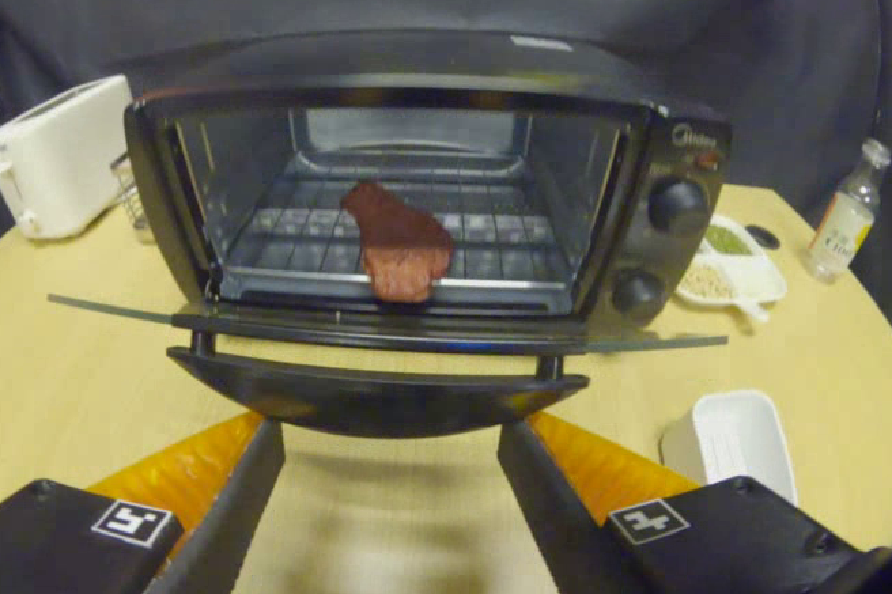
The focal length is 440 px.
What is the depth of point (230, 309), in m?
0.292
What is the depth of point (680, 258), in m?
0.232
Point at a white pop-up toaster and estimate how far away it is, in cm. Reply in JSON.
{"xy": [52, 151], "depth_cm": 34.8}
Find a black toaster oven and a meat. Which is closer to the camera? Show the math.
Black toaster oven: at (518, 133), depth ≈ 43.3 cm
Meat: at (403, 239), depth ≈ 28.3 cm
Depths: 28.3 < 43.3
Closer: meat
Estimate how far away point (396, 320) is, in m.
0.286
